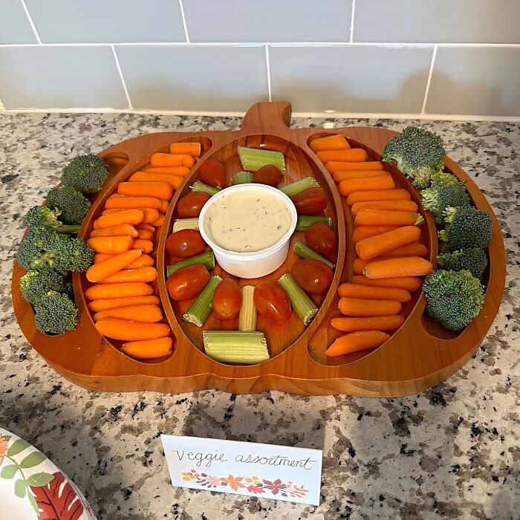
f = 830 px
1. Compute the depth difference, pixel <124, 183> minus the white folded card located at <245, 468>. I need it in centimetres. Just the number.
18.3
2. Work out how far the carrot stick located at <131, 329> is from the camera's viewpoint. I need it in centimetres. Just the number.
70.8
3. Can you tell how far the baby carrot located at <374, 293> is from the camera, in centimetres? Just the number.
71.2
